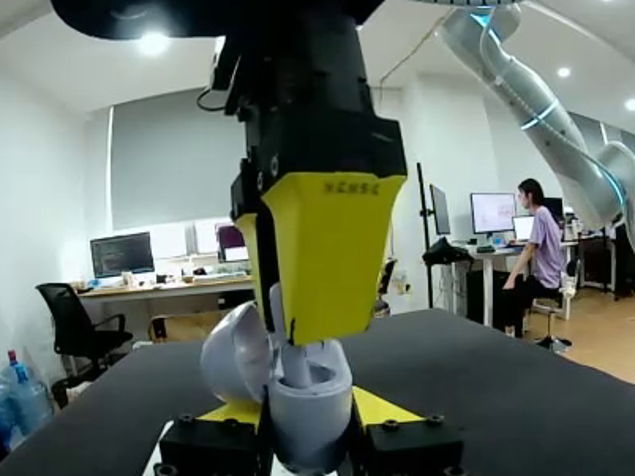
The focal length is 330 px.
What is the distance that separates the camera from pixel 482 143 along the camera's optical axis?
3020 mm

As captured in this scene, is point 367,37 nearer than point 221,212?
Yes

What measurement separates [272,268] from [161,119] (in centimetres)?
330.8

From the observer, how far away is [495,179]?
119.10 inches

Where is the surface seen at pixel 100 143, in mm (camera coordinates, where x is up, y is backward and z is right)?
(999, -2733, -2159)

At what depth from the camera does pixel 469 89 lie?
3.017 meters

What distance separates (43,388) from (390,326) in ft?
5.687

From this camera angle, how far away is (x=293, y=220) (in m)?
0.064

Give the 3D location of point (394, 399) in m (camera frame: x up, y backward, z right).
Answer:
(-0.174, -0.326, 0.085)

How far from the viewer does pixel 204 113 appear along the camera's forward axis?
2.869 m

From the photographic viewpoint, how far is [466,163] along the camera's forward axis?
298.8cm

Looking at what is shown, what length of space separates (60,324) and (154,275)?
939mm

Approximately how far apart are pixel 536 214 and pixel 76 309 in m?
3.020

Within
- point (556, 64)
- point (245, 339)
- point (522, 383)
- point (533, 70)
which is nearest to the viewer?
point (245, 339)

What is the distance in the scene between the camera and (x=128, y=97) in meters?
2.638

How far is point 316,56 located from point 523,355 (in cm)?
46.2

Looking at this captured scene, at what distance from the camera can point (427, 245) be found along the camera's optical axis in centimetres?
253.0

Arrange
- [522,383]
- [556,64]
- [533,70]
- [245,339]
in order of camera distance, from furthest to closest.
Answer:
1. [533,70]
2. [556,64]
3. [522,383]
4. [245,339]

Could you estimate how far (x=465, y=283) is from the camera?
2.616 metres

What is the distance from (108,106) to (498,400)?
3.640 metres

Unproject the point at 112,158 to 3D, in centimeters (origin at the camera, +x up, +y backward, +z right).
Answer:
(81.5, -276.4, -199.1)

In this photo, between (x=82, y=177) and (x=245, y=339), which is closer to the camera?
(x=245, y=339)

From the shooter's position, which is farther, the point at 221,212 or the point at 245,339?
the point at 221,212
